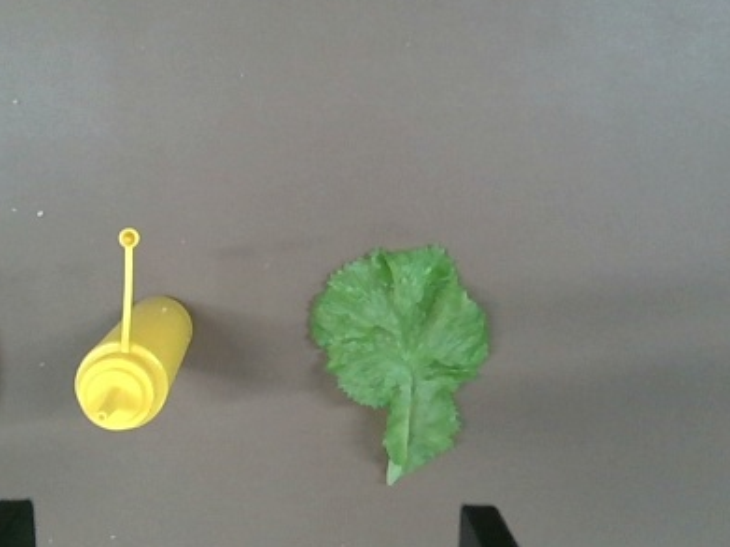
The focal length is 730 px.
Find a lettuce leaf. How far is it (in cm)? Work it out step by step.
Location: (398, 325)
Edges: (361, 259), (456, 434)
Apparent size = sqrt((456 - 361)**2 + (434 - 259)**2) = 199 px
Physical size ~ 14.3 cm
Depth = focal length * physical size / apparent size = 730 * 14.3 / 199 = 52.5 cm
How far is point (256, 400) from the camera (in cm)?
51.5
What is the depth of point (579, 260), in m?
0.503
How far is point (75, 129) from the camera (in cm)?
48.9
